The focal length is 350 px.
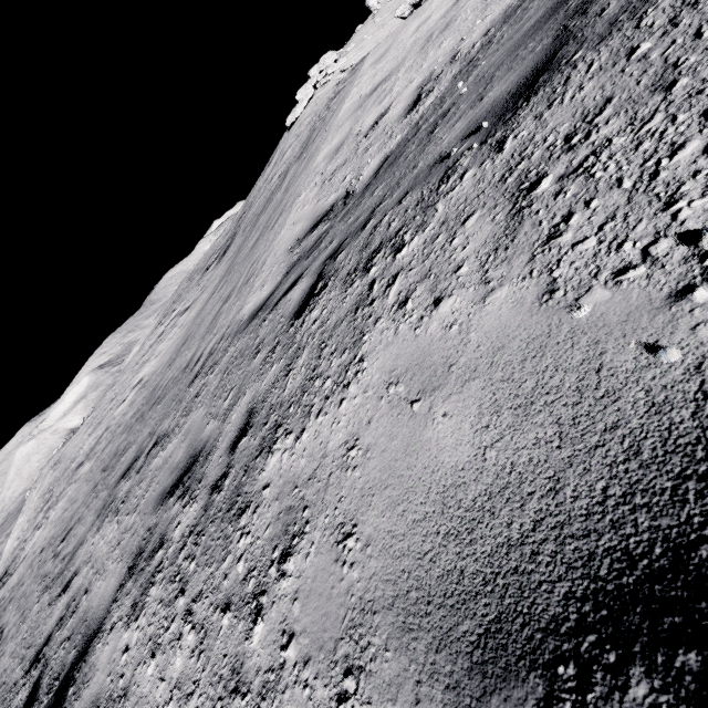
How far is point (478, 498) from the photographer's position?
1.03 meters

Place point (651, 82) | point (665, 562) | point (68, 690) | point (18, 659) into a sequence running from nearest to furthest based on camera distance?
1. point (665, 562)
2. point (651, 82)
3. point (68, 690)
4. point (18, 659)

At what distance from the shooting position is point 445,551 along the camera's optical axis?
1033 mm

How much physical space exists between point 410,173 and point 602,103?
1.87 meters

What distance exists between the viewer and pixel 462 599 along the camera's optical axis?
93 centimetres

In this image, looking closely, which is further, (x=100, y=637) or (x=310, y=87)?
(x=310, y=87)

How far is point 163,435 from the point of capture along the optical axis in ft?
19.3

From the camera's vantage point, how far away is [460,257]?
5.54ft

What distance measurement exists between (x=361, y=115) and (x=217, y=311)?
5.62 metres

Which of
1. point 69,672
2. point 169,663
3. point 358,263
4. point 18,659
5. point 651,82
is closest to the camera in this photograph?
point 651,82

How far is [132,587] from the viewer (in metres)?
3.18

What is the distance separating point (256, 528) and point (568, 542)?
163 centimetres

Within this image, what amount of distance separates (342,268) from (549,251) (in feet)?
6.40

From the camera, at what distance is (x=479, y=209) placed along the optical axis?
5.80 feet

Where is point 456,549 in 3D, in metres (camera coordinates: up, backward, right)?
(-0.56, -1.01, 0.29)

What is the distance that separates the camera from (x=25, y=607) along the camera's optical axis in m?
7.29

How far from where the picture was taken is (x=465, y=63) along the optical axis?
4867mm

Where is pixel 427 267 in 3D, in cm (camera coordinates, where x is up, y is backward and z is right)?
(46, -189, 39)

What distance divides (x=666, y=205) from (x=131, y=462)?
8.45m

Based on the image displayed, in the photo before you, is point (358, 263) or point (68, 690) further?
point (68, 690)

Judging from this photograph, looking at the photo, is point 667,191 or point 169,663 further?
point 169,663

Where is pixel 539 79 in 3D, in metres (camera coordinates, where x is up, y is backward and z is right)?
(1.59, -2.05, 1.07)

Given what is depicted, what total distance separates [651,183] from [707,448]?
838 millimetres
